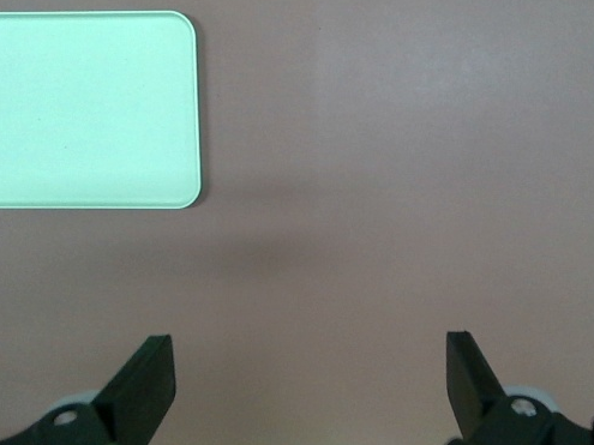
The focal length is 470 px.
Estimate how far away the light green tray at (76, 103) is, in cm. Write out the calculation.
True span ≈ 26.6 cm
Edge pixels: (77, 12), (77, 206)
Span in pixels = 206 − 12 = 194 px
Depth = focal length × true span / span in pixels = 470 × 26.6 / 194 = 64.4 cm
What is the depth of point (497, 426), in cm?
9.9
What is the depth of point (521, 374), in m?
0.665
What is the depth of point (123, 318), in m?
0.669
